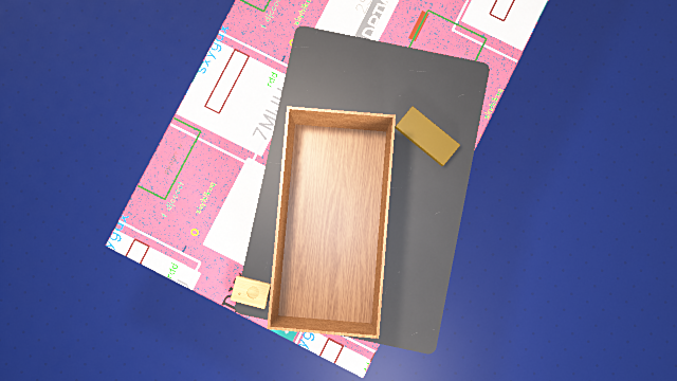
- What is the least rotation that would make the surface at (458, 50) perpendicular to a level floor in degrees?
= 90
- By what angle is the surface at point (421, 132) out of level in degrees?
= 0
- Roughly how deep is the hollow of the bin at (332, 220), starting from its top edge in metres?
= 0.131
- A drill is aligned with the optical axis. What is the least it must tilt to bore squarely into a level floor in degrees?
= 4
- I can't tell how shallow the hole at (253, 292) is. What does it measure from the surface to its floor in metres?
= 0.007
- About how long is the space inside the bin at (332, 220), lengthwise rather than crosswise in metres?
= 0.341
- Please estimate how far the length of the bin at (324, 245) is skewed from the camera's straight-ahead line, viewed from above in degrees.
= 4
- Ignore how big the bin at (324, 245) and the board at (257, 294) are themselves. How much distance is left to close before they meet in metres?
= 0.013
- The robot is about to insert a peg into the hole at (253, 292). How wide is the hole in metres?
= 0.021
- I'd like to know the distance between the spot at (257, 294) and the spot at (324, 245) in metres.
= 0.145
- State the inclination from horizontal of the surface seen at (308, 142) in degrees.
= 0
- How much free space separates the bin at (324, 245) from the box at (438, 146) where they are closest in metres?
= 0.012
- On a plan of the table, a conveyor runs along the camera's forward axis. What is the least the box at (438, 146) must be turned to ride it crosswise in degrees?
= 40
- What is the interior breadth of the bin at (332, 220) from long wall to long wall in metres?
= 0.164
